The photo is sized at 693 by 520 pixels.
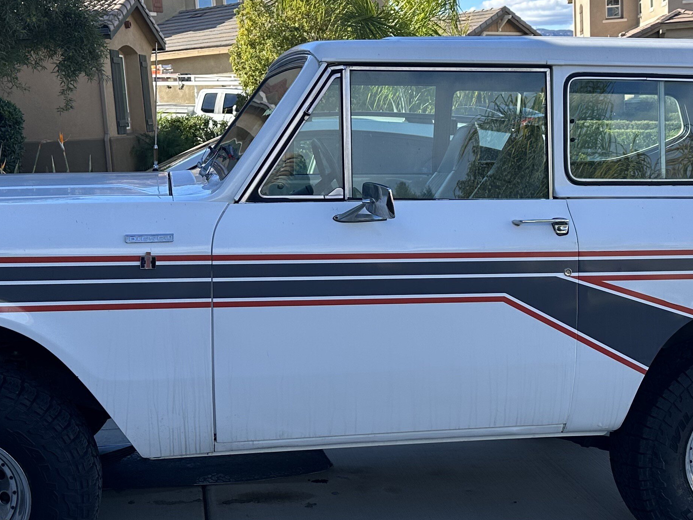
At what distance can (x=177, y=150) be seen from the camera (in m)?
23.5

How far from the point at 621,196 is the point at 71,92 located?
54.3ft

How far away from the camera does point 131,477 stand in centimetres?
460

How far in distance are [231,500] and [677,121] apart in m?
2.63

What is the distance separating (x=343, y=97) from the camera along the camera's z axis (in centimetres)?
395

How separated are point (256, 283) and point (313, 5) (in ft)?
29.8

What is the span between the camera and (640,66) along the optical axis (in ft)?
13.6

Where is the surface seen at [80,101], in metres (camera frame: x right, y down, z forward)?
(-5.51, -3.30, 22.08)

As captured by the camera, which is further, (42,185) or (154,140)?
(154,140)

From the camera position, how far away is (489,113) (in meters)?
4.11

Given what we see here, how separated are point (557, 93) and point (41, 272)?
2043 millimetres

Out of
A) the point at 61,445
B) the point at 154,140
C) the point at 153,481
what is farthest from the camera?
the point at 154,140

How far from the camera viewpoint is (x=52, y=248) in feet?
12.1

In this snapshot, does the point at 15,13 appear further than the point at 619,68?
Yes

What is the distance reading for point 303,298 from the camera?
383 cm

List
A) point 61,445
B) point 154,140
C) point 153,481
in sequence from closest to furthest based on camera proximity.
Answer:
1. point 61,445
2. point 153,481
3. point 154,140

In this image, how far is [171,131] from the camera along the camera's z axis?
24.6m

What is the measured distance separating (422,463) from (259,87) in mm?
2127

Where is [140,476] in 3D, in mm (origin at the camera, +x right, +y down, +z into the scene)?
(-882, 928, 4596)

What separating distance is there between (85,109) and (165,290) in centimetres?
1934

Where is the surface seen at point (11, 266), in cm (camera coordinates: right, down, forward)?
(-115, 2, 367)

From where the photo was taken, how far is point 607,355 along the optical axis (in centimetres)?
405
